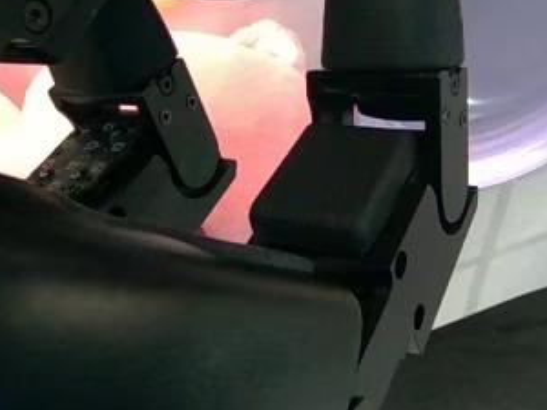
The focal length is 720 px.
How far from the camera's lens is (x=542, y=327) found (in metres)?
0.945

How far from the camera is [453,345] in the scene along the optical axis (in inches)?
36.35

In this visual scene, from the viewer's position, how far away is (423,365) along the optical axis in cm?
90.9

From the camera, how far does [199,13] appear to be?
277 millimetres

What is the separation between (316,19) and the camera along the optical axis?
0.303 meters
